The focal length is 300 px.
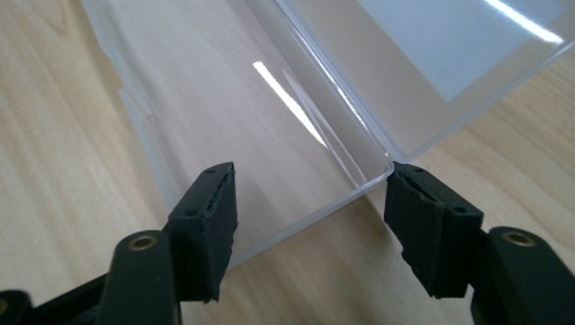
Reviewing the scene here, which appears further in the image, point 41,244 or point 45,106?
point 45,106

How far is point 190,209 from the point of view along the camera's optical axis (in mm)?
67

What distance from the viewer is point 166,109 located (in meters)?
0.13

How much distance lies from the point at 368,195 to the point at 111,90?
118 mm

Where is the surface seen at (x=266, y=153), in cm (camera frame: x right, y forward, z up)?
(-0.8, 11.9, 0.3)

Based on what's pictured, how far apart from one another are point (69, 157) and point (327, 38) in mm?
124

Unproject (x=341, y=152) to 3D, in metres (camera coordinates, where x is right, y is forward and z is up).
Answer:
(0.022, 0.121, 0.004)

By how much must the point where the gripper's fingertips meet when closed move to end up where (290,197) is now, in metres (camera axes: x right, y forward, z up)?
(-0.007, 0.000, -0.007)

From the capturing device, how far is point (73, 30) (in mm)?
141

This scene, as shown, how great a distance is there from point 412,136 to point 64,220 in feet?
0.46

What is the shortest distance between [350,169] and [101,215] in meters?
0.10

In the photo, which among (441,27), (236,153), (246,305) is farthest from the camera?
(441,27)

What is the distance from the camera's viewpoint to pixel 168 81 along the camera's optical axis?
0.13 metres

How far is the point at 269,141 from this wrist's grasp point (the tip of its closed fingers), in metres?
0.02

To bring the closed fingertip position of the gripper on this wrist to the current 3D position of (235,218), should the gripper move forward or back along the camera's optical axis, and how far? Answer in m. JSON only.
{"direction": "back", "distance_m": 0.021}

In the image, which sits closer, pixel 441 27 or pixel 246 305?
pixel 246 305

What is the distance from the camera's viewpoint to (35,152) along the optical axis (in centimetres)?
11.6

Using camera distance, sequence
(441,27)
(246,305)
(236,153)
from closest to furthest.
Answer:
1. (246,305)
2. (236,153)
3. (441,27)

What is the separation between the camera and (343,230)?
108 mm

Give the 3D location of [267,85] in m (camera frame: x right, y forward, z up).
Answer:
(-0.009, 0.132, 0.034)

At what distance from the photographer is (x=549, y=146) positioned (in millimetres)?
125

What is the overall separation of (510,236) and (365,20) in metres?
0.12

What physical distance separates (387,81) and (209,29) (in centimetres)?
8.9

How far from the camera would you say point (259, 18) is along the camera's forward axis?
0.15 meters

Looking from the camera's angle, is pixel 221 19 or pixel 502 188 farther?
pixel 221 19

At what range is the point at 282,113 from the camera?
127 millimetres

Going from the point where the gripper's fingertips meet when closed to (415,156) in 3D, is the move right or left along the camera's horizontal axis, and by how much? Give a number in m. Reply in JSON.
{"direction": "right", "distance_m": 0.041}
